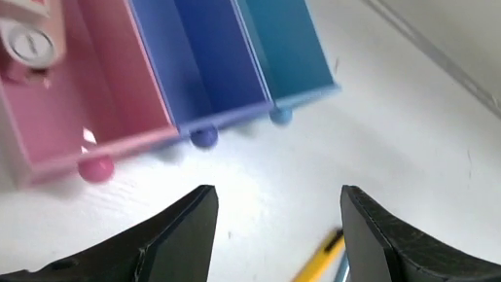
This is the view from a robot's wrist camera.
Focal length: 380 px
Still short of the yellow pen after the jaws advance 0.2 m straight ahead? Yes or no?
no
In which lateral direction, left or right, does the yellow pen sit relative to the gripper?
right
